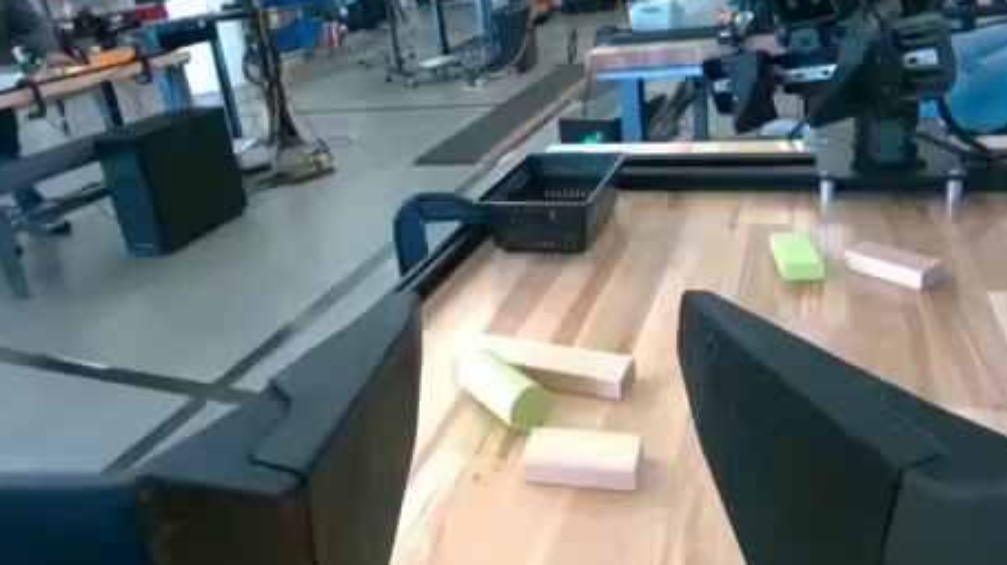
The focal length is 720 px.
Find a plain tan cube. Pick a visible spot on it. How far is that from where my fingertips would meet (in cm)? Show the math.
Where the fingertips would meet: at (561, 329), depth ≈ 11.0 cm
Plain tan cube: at (582, 459), depth ≈ 36.7 cm
Ahead = object depth − fingertip depth = 36.7 − 11.0 = 25.7 cm
Right of the fingertips ≈ 3.4 cm
Down from the fingertips ≈ 11.2 cm
Distance = √(ahead² + right² + down²) = √(25.7² + 3.4² + 11.2²) = 28.2 cm
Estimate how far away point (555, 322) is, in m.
0.52
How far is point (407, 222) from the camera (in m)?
0.71
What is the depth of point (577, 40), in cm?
486.5
